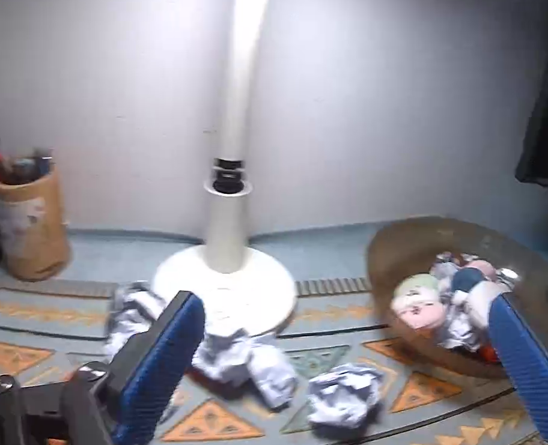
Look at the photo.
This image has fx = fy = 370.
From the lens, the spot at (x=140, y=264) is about 438 millimetres away.
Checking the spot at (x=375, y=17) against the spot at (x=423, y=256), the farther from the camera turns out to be the spot at (x=423, y=256).
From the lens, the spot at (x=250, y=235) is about 499 millimetres away.
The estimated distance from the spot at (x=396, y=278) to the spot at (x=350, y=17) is 322 millimetres.
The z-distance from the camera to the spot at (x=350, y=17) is 371 millimetres.
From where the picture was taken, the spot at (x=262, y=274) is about 427 millimetres away.
